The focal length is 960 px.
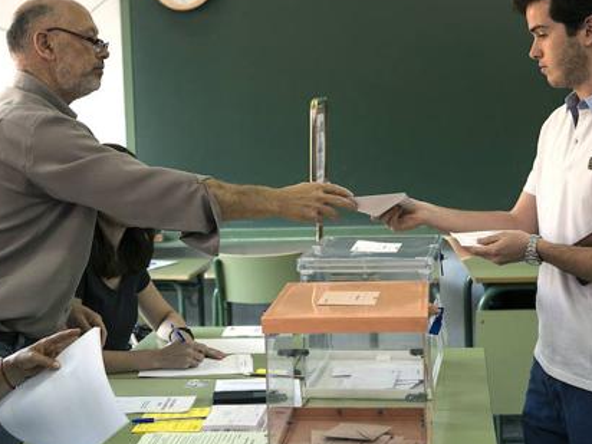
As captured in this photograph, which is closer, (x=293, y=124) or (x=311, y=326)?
(x=311, y=326)

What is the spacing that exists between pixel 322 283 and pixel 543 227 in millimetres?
637

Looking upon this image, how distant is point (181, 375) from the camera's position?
8.00ft

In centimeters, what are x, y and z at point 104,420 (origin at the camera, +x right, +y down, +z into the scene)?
(-34, 35, 170)

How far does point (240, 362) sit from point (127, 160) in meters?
0.75

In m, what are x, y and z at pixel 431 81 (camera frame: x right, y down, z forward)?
(0.67, -0.69, 4.74)

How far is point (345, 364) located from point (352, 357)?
0.02 meters

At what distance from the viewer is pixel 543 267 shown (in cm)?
225

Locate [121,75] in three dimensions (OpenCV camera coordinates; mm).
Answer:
(-890, -747, 4862)

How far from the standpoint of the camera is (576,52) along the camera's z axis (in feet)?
6.94

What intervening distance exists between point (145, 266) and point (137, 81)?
90.1 inches

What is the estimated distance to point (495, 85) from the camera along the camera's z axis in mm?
4715

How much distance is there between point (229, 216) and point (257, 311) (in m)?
2.94

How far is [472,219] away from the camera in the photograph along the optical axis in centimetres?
262

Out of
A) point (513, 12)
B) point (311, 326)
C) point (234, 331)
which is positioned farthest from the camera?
point (513, 12)

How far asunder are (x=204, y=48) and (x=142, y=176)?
2899 millimetres

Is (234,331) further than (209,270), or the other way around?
(209,270)

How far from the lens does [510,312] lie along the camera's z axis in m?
3.92

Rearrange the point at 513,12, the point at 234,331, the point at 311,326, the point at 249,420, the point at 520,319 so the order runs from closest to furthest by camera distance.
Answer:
the point at 311,326 → the point at 249,420 → the point at 234,331 → the point at 520,319 → the point at 513,12

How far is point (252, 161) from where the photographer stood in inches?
191

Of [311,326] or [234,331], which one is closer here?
[311,326]

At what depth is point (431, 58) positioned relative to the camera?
473 cm

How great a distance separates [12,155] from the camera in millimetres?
2023
